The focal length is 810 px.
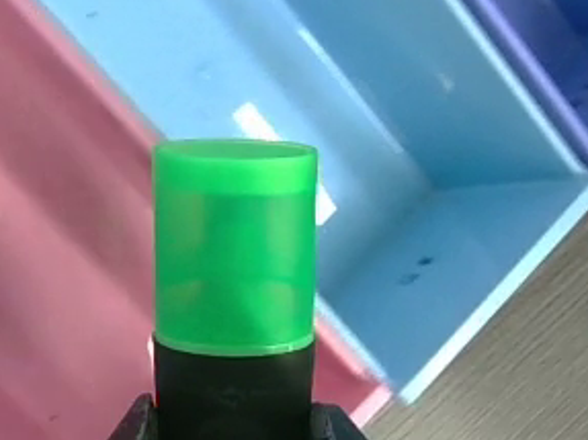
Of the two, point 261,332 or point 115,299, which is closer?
point 261,332

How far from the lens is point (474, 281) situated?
0.20 m

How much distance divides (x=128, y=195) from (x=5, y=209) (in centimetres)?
3.5

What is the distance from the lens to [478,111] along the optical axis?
21.4 centimetres

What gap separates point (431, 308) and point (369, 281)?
0.04 meters

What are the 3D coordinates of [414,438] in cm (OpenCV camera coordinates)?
(4.1, 7.5, 27.1)

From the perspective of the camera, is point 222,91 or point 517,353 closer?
point 222,91

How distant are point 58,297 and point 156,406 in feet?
0.35

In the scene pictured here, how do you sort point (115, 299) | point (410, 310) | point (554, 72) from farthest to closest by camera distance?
point (554, 72) → point (115, 299) → point (410, 310)

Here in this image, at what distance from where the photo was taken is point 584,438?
293 millimetres

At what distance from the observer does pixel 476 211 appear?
0.23 m

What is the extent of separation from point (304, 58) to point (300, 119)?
1.8 centimetres

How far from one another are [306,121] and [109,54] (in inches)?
2.45

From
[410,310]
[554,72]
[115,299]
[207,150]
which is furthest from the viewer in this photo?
[554,72]

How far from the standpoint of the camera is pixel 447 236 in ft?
0.76

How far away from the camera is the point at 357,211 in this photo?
0.26 metres

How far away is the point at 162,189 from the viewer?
12.4 cm

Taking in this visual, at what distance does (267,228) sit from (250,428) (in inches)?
1.36

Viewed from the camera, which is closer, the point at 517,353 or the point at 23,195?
the point at 23,195

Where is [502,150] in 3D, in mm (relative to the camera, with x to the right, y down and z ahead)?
(55, -18, 220)

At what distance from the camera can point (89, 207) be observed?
23.2 centimetres

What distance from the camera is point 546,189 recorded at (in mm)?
213

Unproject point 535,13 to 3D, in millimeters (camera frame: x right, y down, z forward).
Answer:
(81, -68, 282)
